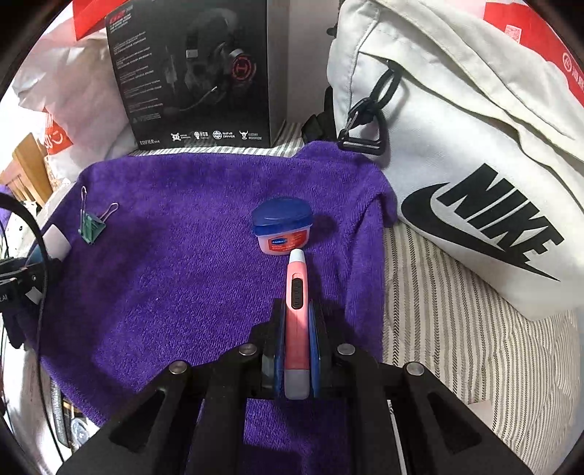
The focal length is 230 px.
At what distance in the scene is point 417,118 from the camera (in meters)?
0.101

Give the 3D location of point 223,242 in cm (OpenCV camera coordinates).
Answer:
(-5.3, -0.4, 15.5)

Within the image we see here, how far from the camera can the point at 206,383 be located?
61 millimetres

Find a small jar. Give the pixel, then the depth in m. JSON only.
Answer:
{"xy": [281, 228], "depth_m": 0.129}

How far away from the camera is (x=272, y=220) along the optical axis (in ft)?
0.417

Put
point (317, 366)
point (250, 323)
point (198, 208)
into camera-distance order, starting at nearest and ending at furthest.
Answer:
point (317, 366)
point (250, 323)
point (198, 208)

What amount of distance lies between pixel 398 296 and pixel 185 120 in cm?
28.7

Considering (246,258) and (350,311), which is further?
(246,258)

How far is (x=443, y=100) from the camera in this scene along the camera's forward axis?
9.0 centimetres

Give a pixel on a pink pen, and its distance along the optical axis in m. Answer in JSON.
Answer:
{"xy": [296, 311], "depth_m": 0.106}

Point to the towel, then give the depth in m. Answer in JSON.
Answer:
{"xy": [183, 256], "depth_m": 0.148}

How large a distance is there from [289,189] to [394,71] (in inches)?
4.45

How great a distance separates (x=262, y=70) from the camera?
16.3 centimetres

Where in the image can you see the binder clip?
(91, 227)

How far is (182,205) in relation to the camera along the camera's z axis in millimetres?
176

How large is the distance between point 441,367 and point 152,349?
0.606 feet

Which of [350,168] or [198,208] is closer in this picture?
[350,168]

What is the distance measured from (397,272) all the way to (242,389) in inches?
5.18

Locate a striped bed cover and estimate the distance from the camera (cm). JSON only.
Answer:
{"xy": [456, 329], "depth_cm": 12.3}

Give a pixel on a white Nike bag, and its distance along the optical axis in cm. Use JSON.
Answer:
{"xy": [475, 146], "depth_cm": 8.7}

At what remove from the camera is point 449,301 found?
0.136 m

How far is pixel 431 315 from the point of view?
0.431ft

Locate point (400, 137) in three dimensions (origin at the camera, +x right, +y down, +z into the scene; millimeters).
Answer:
(64, -68, 116)
